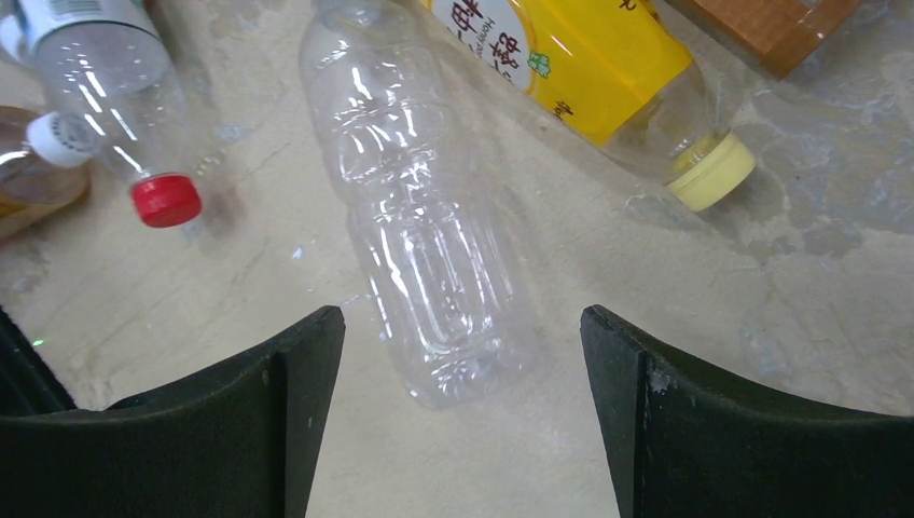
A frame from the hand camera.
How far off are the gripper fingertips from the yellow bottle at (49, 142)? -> about 0.28 metres
